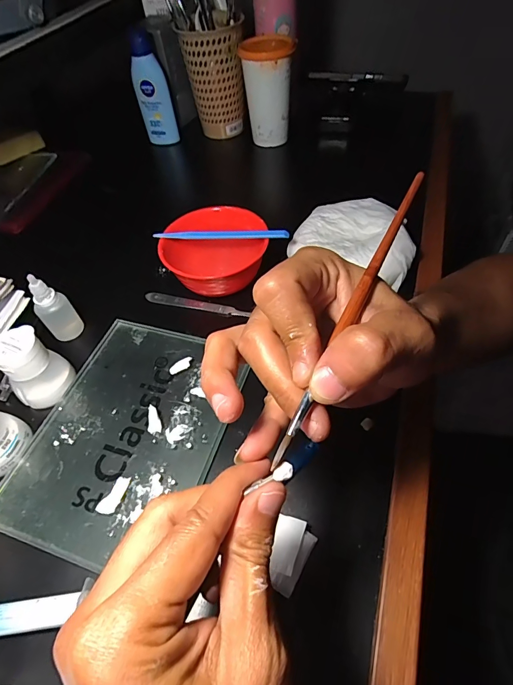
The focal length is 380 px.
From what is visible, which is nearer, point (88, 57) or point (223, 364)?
point (223, 364)

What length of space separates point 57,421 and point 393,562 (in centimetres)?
27.9

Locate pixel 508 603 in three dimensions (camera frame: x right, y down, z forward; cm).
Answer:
(27.0, 28.0, 41.0)

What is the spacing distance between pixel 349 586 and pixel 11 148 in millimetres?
742

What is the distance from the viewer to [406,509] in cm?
26.5

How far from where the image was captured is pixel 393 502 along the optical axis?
0.27m

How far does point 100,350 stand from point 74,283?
256 millimetres

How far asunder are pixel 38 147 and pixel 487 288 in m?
0.69

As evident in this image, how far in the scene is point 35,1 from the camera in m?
0.43

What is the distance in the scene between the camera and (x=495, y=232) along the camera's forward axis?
3.439ft

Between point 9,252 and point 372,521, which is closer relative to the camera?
point 372,521

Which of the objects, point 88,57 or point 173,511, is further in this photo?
point 88,57

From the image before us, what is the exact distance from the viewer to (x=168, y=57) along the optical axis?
1.912 feet

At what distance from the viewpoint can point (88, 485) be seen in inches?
11.55

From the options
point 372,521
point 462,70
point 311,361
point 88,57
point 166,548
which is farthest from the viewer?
point 462,70

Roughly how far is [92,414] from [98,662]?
0.23m

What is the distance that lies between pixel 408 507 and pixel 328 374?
169 millimetres

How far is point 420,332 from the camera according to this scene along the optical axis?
16.0cm

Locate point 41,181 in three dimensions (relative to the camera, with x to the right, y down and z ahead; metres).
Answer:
(-0.329, -0.246, 0.585)

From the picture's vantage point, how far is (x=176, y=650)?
0.12 m

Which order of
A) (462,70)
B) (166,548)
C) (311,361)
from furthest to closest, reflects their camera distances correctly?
1. (462,70)
2. (311,361)
3. (166,548)

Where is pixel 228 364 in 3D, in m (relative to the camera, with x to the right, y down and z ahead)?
(-0.013, 0.010, 0.179)

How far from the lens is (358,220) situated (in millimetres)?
407
